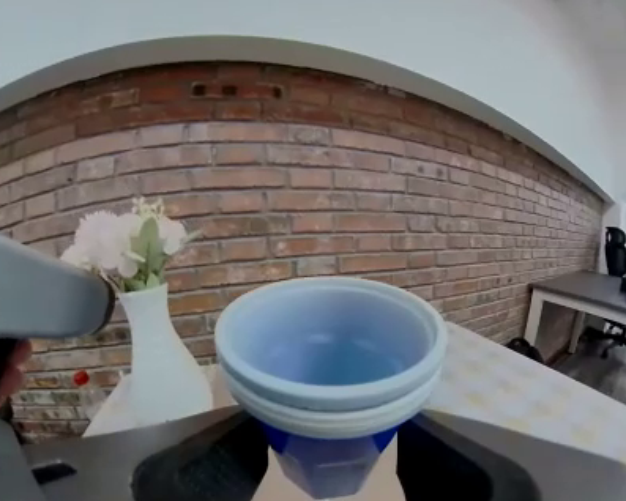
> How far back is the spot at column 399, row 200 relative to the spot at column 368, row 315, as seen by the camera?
Approx. 24.3in
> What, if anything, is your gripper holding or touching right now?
My gripper is holding a blue cup-like container with a pale blue rim.
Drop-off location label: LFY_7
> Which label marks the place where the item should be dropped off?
The drop-off location label is LFY_7.
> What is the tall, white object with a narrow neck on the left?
It is a white vase with pale flowers in it.
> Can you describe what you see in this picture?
A gripper has a blue cup-like container in front of a table with a white vase of pale flowers, with a brick wall behind and a desk off to the right.
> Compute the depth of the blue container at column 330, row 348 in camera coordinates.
Approx. 3.8in
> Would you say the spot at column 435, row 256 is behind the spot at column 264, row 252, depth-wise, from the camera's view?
Yes
